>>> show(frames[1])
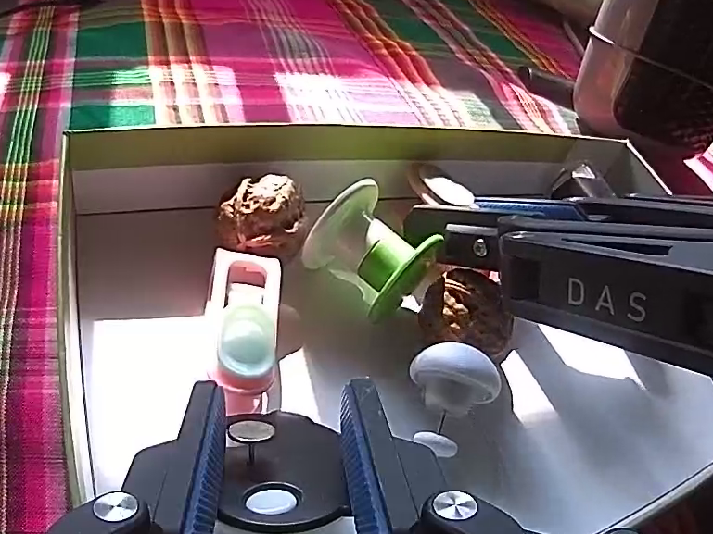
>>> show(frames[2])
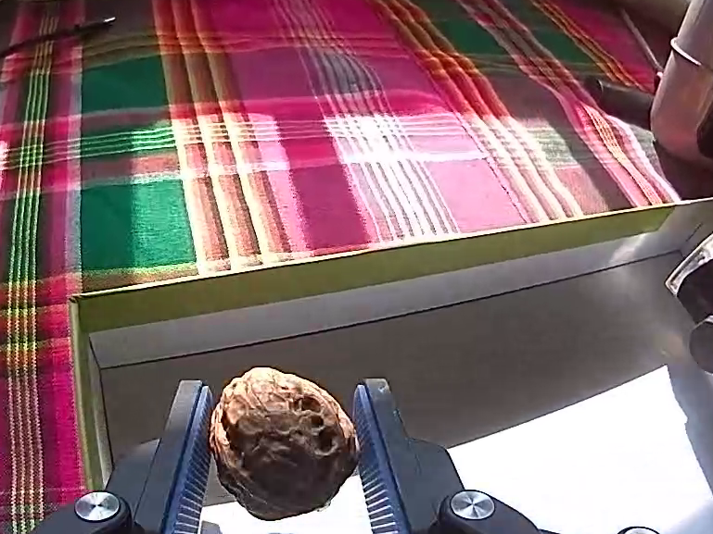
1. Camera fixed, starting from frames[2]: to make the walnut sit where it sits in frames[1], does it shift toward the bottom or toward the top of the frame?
toward the top
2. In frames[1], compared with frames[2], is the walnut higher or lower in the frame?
higher
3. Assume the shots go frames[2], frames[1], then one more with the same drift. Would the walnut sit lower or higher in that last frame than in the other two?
higher
